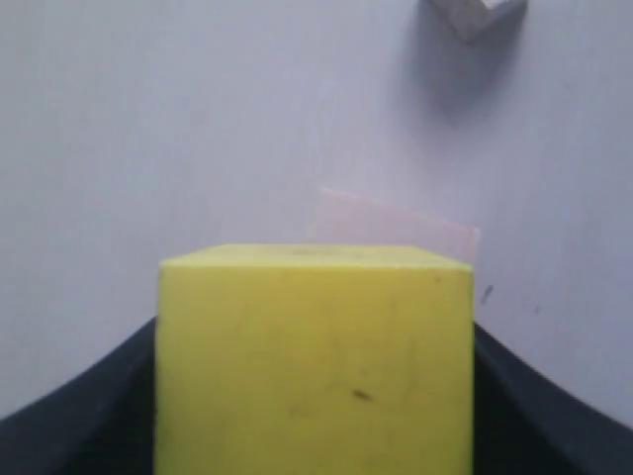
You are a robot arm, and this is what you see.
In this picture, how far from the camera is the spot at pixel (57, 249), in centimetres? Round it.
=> 31
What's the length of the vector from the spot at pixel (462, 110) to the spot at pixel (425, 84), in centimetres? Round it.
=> 3
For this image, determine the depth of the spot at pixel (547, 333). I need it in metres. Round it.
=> 0.30
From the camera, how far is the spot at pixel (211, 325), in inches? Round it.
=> 3
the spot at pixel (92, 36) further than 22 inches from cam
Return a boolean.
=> False
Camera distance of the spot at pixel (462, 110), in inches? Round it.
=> 12
